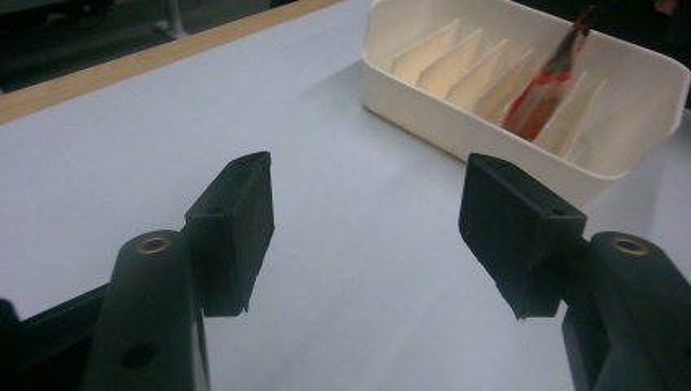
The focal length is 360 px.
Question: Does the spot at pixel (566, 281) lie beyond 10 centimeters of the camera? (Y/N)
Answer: N

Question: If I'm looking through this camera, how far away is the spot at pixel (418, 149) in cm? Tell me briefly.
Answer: It's 31.9 centimeters away.

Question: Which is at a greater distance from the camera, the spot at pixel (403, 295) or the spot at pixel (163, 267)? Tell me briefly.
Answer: The more distant is the spot at pixel (403, 295).

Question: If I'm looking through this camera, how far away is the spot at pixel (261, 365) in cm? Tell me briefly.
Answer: It's about 18.3 centimeters away.

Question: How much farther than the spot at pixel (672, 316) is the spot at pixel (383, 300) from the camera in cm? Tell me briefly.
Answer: Depth difference is 16.4 centimeters.

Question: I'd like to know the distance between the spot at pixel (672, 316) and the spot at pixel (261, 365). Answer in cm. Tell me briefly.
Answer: Somewhere around 17.5 centimeters.

